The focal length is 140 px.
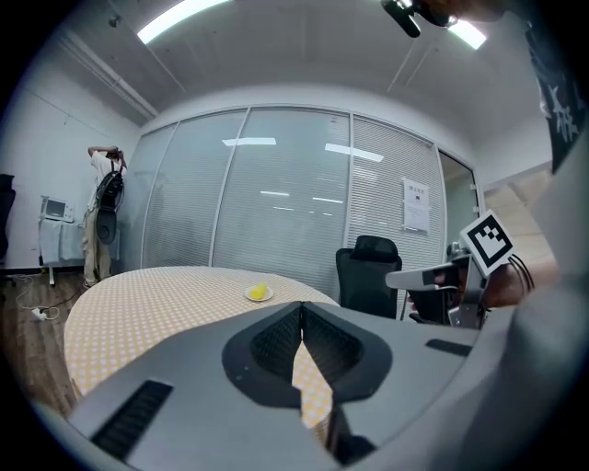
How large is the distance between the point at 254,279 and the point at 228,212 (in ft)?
2.115

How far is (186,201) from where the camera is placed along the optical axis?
3.699 ft

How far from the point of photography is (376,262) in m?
0.876

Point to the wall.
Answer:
(70,164)

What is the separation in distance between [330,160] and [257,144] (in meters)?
0.691

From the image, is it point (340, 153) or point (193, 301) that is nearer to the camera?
point (193, 301)

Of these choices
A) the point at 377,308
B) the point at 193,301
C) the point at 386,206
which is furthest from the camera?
the point at 386,206

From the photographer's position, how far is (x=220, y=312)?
374mm

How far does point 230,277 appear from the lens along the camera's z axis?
2.440 feet

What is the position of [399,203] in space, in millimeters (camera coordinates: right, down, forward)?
(918, -279, 1050)

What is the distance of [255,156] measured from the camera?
44.41 inches

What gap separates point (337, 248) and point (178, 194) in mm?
1611

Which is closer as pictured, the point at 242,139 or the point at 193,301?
the point at 193,301

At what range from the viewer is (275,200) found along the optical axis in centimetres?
109.5

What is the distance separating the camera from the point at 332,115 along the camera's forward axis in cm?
113.5

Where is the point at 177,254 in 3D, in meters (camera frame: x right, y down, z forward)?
(-1.152, 0.187, 1.101)

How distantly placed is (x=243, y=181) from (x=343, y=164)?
0.881 m

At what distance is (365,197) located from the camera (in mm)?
1066
